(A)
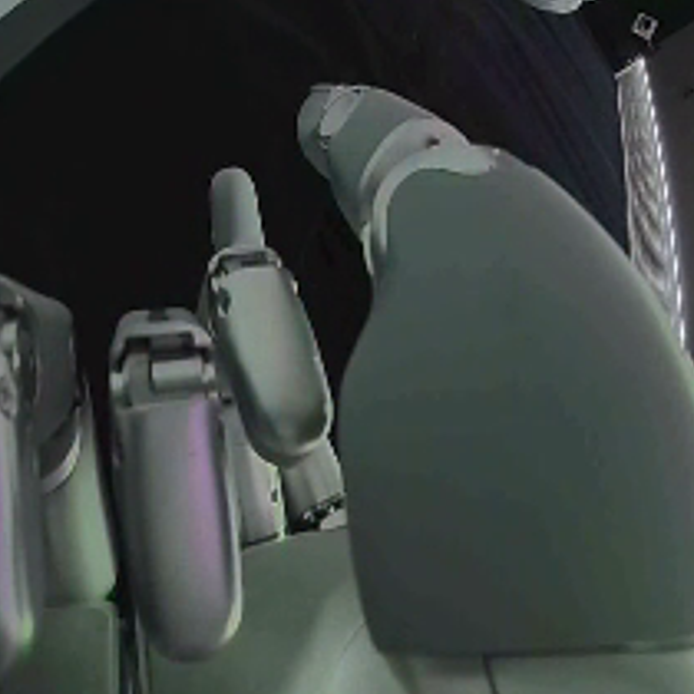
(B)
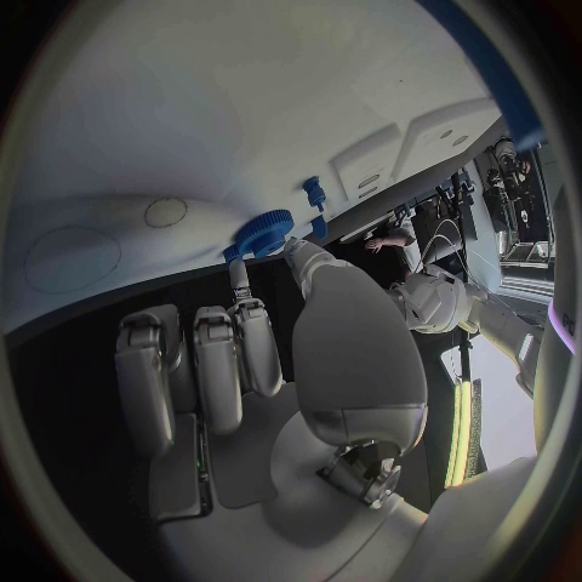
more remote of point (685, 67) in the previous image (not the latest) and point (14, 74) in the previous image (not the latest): point (685, 67) in the previous image (not the latest)
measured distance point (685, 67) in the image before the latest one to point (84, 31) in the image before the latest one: 3.10 m
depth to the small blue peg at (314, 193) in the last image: 0.11 m
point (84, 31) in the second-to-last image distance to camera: 0.27 m
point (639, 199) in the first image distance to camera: 2.00 m
